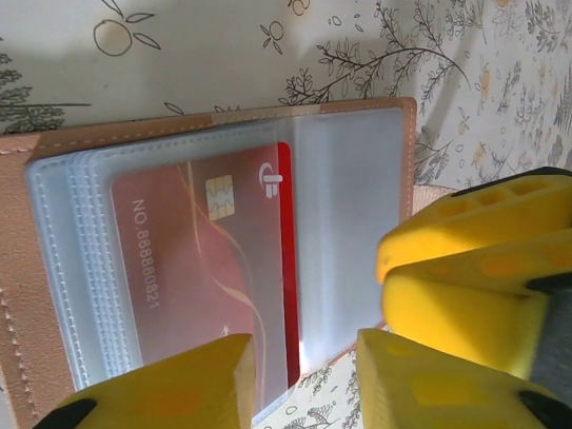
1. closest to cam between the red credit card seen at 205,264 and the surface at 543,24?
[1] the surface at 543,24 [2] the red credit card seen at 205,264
[2] the red credit card seen at 205,264
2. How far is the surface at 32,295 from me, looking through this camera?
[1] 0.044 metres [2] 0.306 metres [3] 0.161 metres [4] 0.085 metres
[4] 0.085 metres
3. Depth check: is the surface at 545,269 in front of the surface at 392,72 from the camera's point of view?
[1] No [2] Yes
[2] Yes
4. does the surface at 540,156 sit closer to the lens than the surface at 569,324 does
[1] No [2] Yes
[1] No
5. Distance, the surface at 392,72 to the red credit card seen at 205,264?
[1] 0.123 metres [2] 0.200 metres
[1] 0.123 metres
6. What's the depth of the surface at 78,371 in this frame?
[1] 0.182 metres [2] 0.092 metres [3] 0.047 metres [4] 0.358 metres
[2] 0.092 metres
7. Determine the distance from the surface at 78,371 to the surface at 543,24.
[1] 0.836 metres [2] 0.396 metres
[2] 0.396 metres
